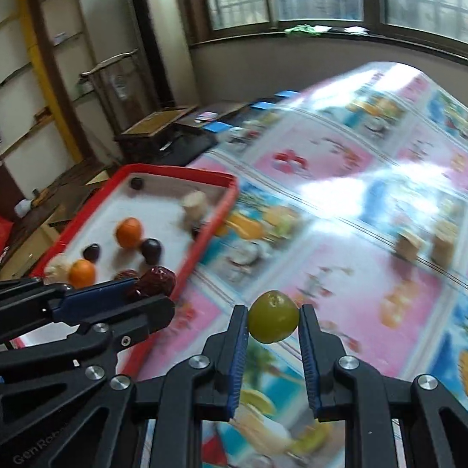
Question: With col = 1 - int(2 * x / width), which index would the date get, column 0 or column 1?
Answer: column 1

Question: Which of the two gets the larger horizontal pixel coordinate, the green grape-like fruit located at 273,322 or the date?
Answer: the green grape-like fruit

